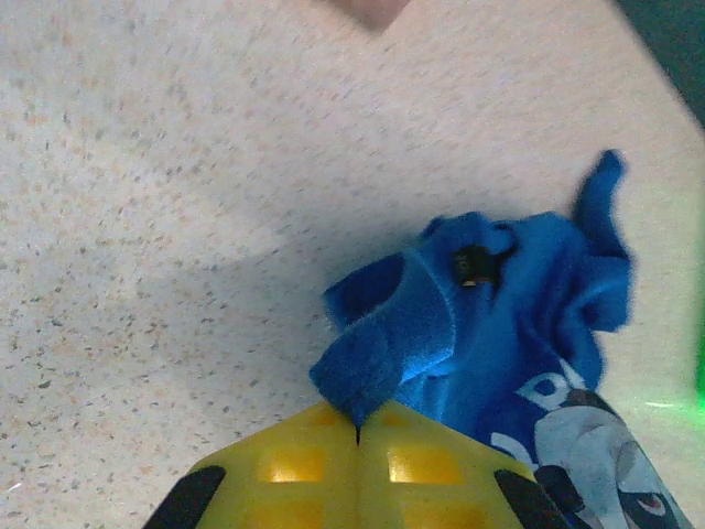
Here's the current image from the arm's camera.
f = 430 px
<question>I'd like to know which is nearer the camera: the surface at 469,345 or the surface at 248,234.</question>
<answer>surface at 248,234</answer>
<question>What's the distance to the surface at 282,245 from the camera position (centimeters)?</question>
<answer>23.5</answer>
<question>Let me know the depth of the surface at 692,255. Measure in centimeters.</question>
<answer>52.9</answer>
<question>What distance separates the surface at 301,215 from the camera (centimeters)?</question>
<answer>24.1</answer>
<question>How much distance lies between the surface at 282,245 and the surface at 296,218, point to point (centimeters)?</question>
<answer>1.7</answer>
